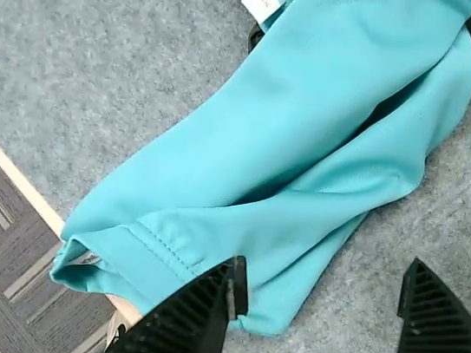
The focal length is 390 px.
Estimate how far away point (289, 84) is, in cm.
16.9
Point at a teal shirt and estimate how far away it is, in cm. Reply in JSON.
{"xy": [297, 130], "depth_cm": 16.9}
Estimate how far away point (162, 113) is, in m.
0.238
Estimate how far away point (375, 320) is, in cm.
23.1
